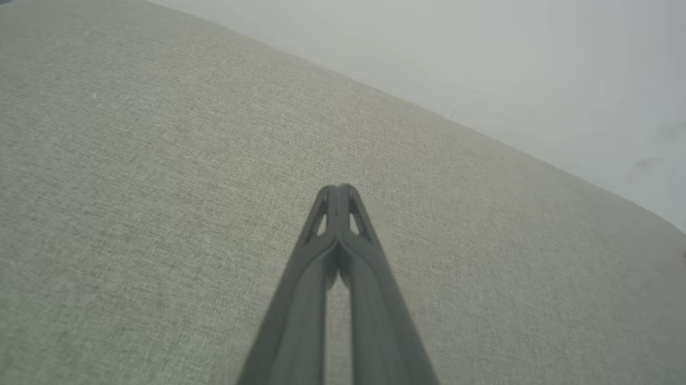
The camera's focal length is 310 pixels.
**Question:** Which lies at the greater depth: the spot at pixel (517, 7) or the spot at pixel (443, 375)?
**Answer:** spot at pixel (517, 7)

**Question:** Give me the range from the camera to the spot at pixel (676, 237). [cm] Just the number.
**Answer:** 47

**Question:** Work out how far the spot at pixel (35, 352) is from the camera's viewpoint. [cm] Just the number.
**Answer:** 14

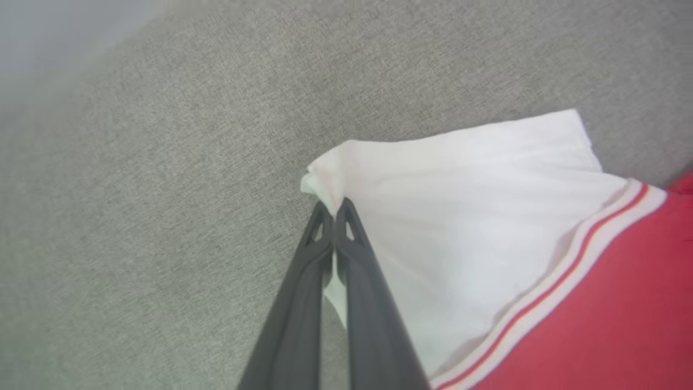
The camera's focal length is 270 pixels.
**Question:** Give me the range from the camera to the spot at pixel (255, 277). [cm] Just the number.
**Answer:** 13

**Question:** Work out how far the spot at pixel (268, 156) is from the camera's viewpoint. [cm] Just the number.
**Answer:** 13

